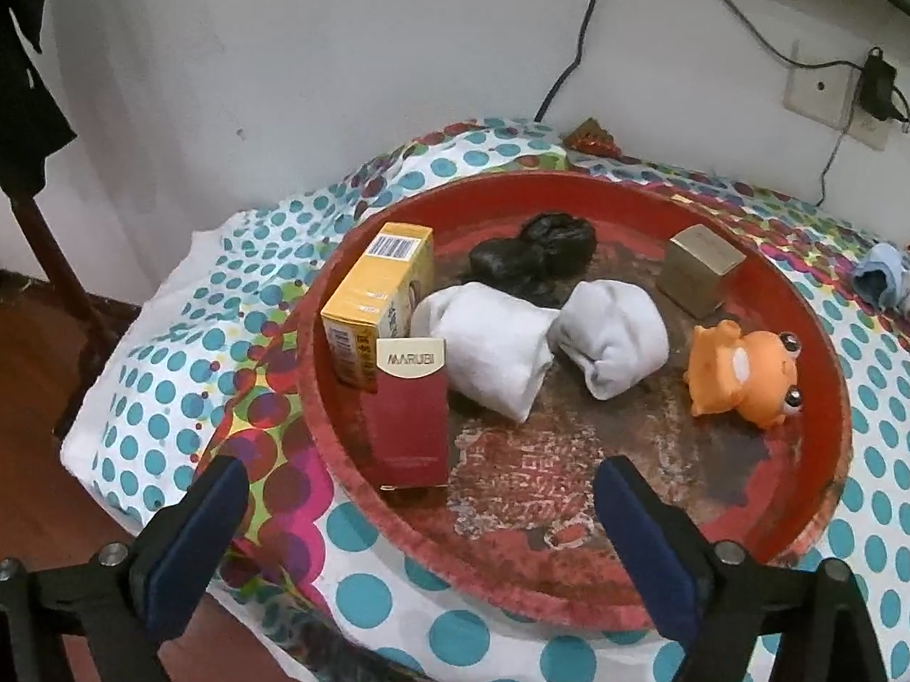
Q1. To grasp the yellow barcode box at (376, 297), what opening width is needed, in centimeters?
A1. 4.1

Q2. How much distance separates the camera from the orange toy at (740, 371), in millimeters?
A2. 180

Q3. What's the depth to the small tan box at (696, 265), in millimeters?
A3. 244

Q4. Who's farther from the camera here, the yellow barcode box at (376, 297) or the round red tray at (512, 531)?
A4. yellow barcode box

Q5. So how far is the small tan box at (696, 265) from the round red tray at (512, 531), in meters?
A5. 0.202

